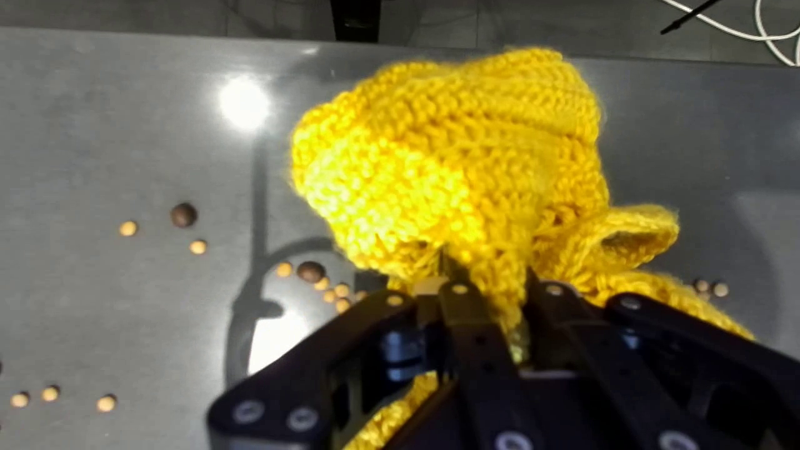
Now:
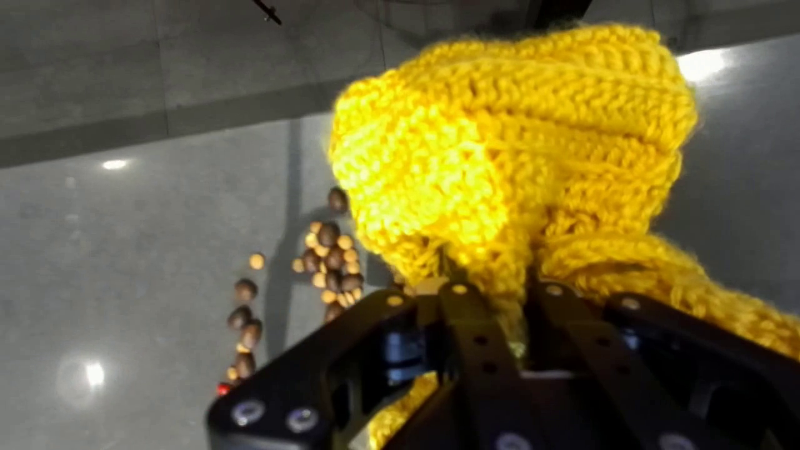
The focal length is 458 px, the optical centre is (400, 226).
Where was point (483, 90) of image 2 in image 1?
moved
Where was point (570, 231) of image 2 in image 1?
moved
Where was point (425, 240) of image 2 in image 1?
moved
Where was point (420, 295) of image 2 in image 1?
on the gripper
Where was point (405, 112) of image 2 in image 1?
moved
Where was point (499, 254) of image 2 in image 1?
moved
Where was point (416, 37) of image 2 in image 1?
[262, 29]
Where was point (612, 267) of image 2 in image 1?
moved
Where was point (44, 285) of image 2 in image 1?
out of view
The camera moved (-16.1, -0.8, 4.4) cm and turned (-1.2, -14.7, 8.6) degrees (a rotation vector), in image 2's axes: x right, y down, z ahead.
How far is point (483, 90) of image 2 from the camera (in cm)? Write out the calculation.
Match in image 1: it moved, so can't triangulate
Depth ≈ 12.8 cm
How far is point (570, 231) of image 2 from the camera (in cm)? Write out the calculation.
Match in image 1: it moved, so can't triangulate
Depth ≈ 14.1 cm
